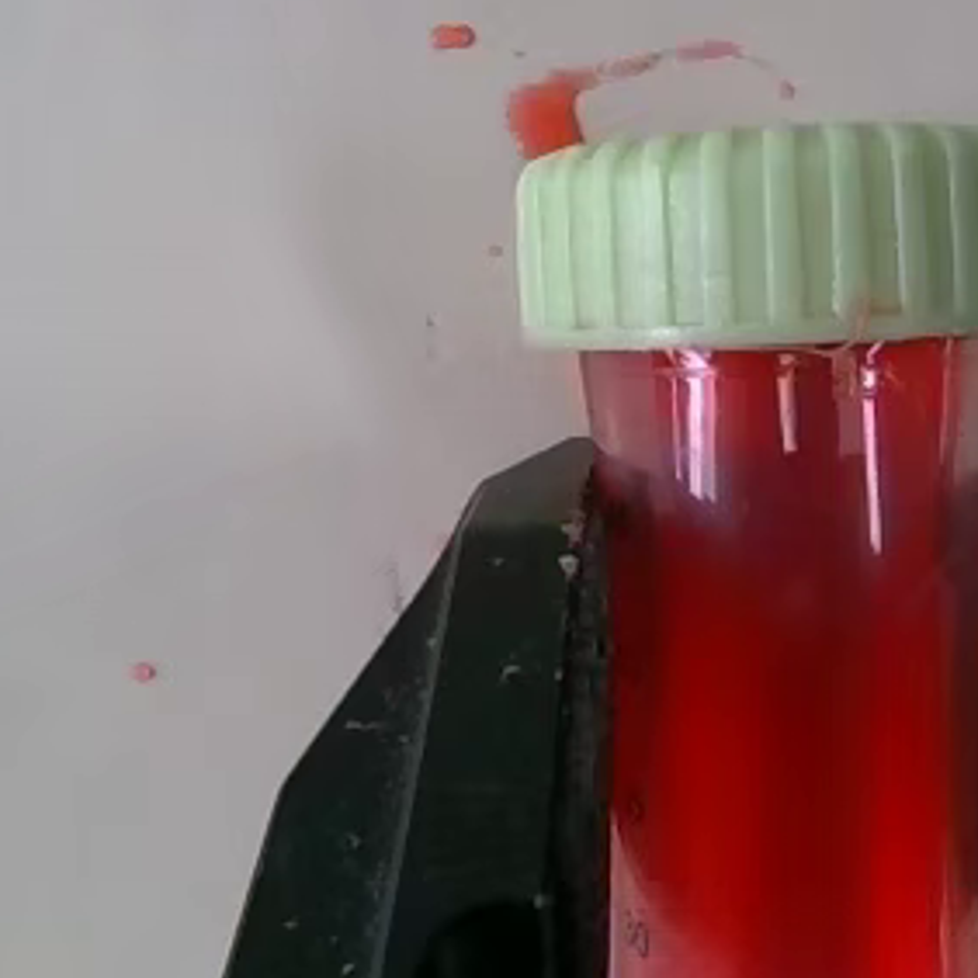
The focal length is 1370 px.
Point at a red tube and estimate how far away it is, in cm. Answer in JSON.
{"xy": [792, 494], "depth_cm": 8.7}
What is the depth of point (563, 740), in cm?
6.8
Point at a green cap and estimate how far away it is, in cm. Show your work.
Position in the image: (754, 234)
Endpoints: (781, 126), (786, 345)
Size in pixels = sqrt((786 - 781)^2 + (345 - 126)^2) = 219 px
Actual size: about 1.4 cm
Depth = focal length * actual size / size in pixels = 1370 * 1.4 / 219 = 8.8 cm
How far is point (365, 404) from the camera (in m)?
0.098
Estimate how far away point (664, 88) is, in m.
0.100
